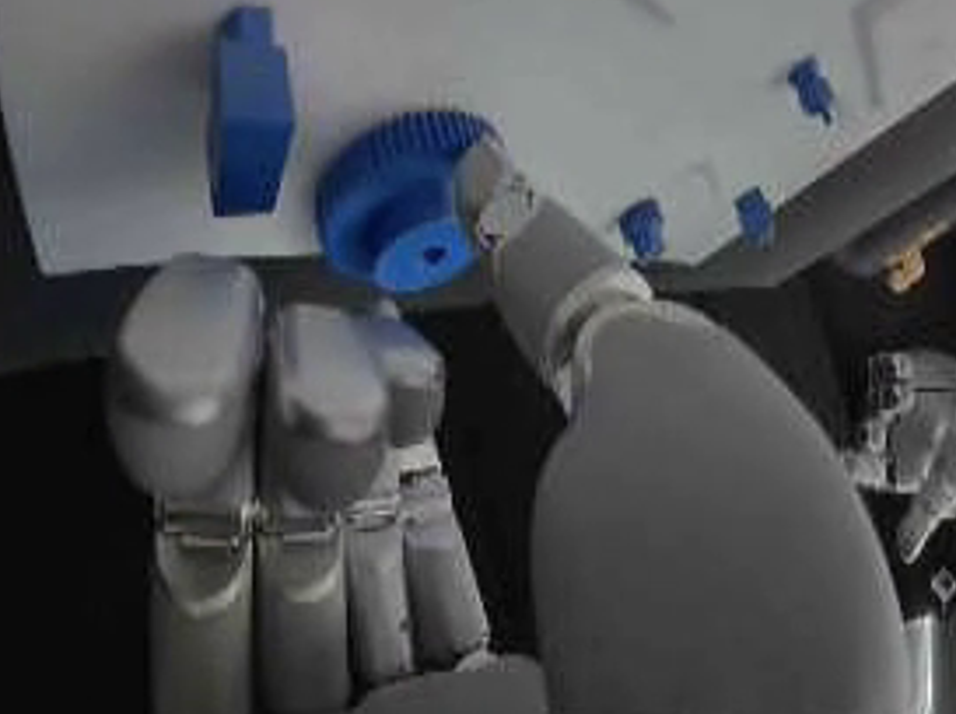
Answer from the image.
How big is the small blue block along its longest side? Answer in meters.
approximately 0.031 metres

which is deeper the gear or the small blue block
the gear

